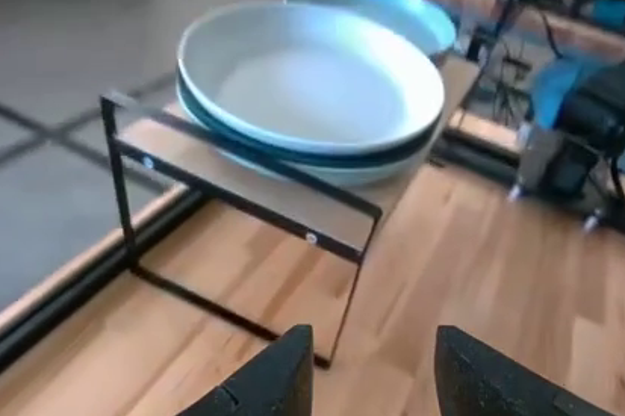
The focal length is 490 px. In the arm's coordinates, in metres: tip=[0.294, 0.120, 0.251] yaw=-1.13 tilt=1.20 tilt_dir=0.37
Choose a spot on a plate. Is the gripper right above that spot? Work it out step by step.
Plate: at (297, 70)
Spot straight below the gripper: below the picture
Offset right in the picture ≈ -0.030 m
Offset up in the picture ≈ 0.332 m
Picture right, in the arm's axes = (cos(yaw), sin(yaw)) = (cos(-1.13), sin(-1.13)) = (0.427, -0.904)
Picture up, in the arm's axes = (-sin(yaw), cos(yaw)) = (0.904, 0.427)
Move = offset right * picture right + offset up * picture up = -0.030 * (0.427, -0.904) + 0.332 * (0.904, 0.427) = (0.287, 0.169) m
New position = tip + move = (0.294, 0.120) + (0.287, 0.169) = (0.581, 0.289) m
Length of the move = sqrt(0.287^2 + 0.169^2) = 0.333 m
Lined up (within 0.02 m)? 0.333 >= 0.02, so no
